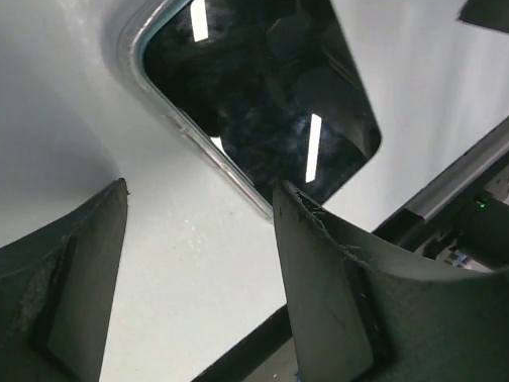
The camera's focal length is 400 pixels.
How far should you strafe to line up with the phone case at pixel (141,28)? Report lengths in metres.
left 0.018m

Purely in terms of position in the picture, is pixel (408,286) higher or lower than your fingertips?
lower

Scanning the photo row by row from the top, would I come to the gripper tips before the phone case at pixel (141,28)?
no

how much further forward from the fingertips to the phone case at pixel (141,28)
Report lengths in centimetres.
2.7cm

